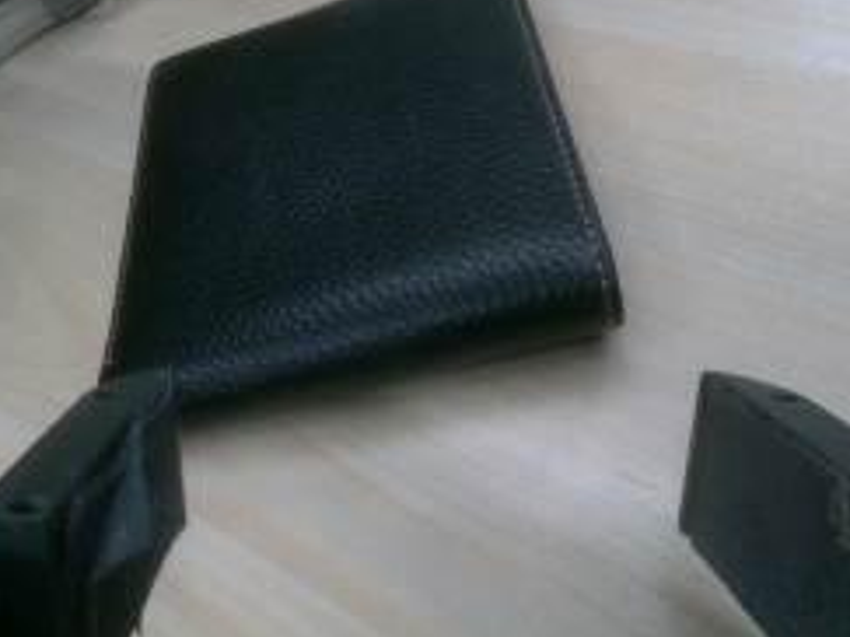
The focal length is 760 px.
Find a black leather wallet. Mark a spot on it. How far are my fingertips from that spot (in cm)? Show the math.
Where the fingertips would meet: pixel (422, 408), depth ≈ 11.2 cm
Black leather wallet: pixel (365, 232), depth ≈ 14.8 cm
Ahead = object depth − fingertip depth = 14.8 − 11.2 = 3.6 cm
Right of the fingertips ≈ -0.8 cm
Down from the fingertips ≈ -3.2 cm
Distance = √(ahead² + right² + down²) = √(3.6² + (-0.8)² + (-3.2)²) = 4.9 cm
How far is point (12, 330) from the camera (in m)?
0.19
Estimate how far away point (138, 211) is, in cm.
17.6
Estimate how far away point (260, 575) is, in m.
0.14
